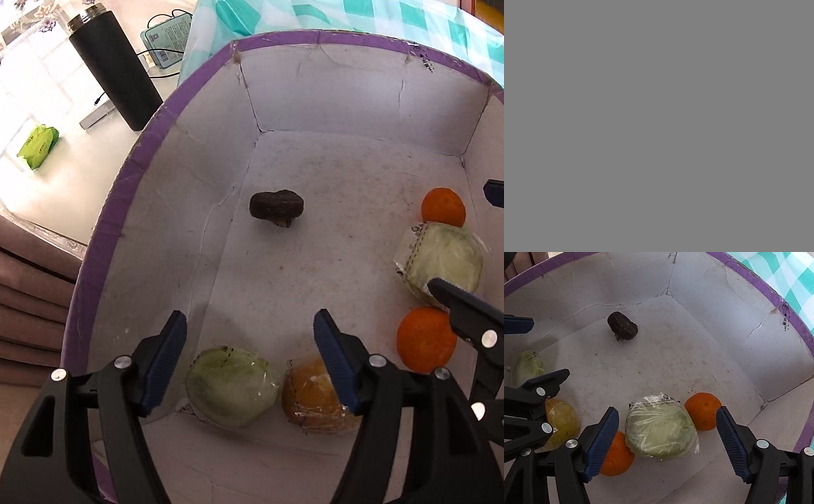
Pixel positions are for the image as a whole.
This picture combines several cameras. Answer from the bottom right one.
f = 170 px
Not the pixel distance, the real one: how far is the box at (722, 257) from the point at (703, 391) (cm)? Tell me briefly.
Roughly 17.2 centimetres in a straight line.
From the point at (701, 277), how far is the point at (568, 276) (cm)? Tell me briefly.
Somewhere around 17.2 centimetres.
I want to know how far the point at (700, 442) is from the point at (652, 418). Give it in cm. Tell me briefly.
I get 7.9 centimetres.
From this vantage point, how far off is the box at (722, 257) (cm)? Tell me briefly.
It's roughly 16.1 centimetres from the lens.
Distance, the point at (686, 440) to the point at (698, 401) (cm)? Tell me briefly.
Best guess: 5.0 centimetres.
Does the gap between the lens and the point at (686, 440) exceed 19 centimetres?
no
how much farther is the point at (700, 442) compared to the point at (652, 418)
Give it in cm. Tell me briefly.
The gap is 4.4 centimetres.
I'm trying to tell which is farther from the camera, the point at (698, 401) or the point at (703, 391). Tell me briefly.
The point at (703, 391), it's more distant.
